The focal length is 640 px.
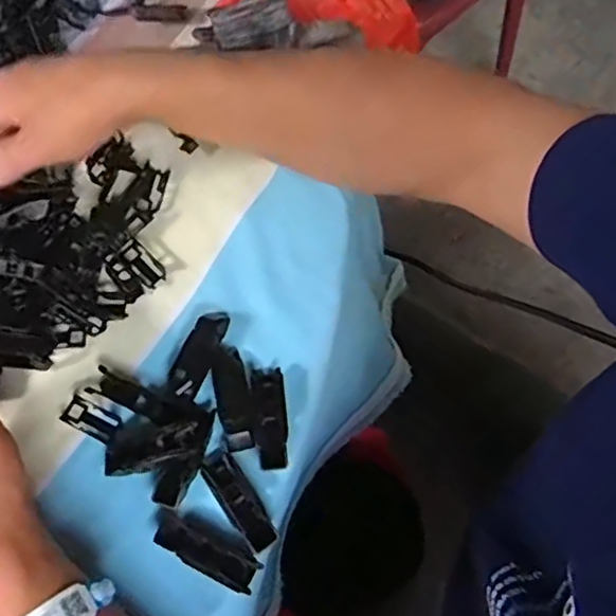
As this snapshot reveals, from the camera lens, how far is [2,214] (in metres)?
0.448

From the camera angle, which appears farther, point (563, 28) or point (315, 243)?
point (563, 28)

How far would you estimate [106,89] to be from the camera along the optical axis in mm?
402

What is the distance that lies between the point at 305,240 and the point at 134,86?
6.22 inches

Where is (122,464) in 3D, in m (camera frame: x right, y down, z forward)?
(-0.121, 0.101, 0.415)

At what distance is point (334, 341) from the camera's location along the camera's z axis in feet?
1.491

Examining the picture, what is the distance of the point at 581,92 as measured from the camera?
159.1 centimetres

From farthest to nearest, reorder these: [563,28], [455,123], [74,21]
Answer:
[563,28] > [74,21] > [455,123]

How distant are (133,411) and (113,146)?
0.716 ft

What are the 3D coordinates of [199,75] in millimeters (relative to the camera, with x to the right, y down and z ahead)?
(-67, -144, 397)

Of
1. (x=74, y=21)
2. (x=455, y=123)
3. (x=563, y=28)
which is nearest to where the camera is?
(x=455, y=123)

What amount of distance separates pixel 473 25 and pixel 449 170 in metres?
1.354

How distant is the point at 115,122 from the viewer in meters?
0.416

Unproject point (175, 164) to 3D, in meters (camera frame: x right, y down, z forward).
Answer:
(-0.105, -0.114, 0.508)

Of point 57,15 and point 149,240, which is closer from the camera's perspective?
point 149,240

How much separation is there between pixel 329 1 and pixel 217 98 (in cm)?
18.7

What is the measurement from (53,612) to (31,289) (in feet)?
0.701

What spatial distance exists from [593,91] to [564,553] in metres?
1.487

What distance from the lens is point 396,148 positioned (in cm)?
40.3

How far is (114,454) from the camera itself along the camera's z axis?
1.375ft

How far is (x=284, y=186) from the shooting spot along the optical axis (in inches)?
19.23

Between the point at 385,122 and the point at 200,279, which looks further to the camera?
the point at 200,279

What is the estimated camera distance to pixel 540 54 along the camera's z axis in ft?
5.237
